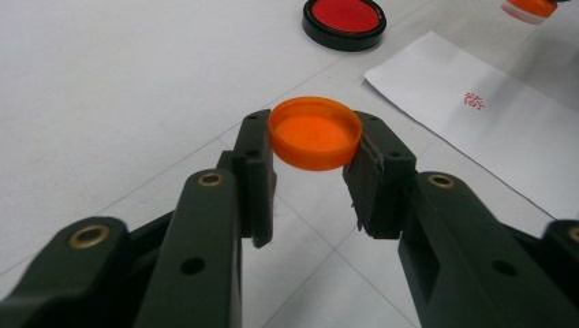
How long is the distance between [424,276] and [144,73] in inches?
7.94

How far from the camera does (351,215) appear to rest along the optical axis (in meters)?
0.153

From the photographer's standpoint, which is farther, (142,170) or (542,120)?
(542,120)

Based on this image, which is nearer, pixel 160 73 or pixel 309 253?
pixel 309 253

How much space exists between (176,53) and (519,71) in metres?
0.269

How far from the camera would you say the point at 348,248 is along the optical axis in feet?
0.470

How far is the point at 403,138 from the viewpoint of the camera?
0.187m

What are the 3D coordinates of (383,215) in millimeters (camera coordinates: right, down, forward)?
(26, 14, 82)

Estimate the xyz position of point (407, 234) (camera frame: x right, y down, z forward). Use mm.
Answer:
(31, 18, 77)

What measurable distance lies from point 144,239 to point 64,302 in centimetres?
2.6

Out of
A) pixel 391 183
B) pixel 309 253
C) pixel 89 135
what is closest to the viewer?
pixel 391 183

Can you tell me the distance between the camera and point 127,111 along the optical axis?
0.177 metres

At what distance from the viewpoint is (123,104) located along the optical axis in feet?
0.590

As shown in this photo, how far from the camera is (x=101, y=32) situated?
21.7 centimetres

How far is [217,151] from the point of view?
16.7 cm

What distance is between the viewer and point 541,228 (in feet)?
0.524

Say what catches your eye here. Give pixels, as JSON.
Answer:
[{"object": "orange cap", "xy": [314, 134]}]

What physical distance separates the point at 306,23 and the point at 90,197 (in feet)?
0.627
